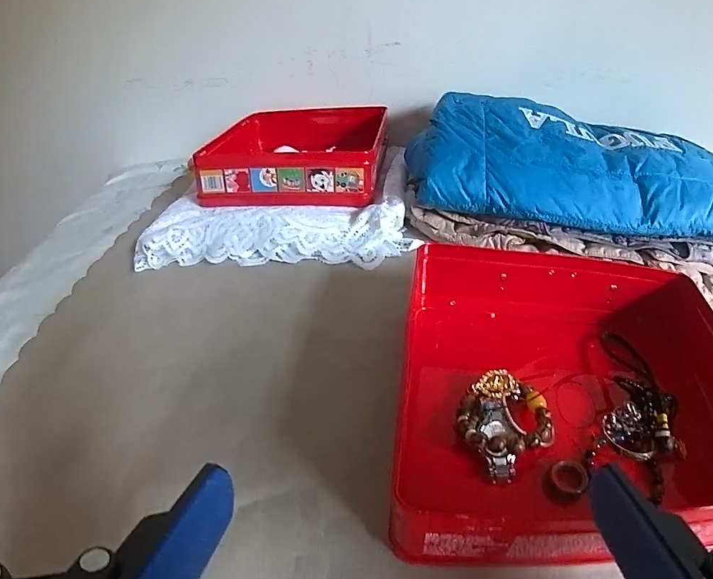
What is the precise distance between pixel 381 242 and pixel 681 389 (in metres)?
0.321

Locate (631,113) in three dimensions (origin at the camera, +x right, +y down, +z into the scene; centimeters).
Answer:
(43.8, -31.2, 58.7)

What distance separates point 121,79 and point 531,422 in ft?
2.837

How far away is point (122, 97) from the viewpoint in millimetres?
707

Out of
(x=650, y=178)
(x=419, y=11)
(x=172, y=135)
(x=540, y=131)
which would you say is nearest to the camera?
(x=650, y=178)

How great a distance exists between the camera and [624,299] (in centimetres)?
34.3

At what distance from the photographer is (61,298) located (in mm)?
441

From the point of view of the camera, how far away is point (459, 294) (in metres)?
0.372

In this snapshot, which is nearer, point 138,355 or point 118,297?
point 138,355

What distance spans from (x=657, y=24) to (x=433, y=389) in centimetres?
67.9

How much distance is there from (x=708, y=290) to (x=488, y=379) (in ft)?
1.008

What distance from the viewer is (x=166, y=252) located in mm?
467

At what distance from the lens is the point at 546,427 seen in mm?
253

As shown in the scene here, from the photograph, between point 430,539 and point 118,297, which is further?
point 118,297

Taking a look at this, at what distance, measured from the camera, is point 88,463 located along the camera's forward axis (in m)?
0.265

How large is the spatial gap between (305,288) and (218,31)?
1.710ft

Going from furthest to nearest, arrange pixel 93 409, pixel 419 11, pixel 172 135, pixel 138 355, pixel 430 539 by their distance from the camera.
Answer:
pixel 172 135
pixel 419 11
pixel 138 355
pixel 93 409
pixel 430 539

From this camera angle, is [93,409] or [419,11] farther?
[419,11]

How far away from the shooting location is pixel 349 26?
0.604m

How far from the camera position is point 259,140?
71.1 cm

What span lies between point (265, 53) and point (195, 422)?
59.8 cm

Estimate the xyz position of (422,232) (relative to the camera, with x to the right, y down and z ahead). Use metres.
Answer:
(0.074, -0.066, 0.500)

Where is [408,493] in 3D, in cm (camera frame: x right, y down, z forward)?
(3.0, 12.2, 24.4)
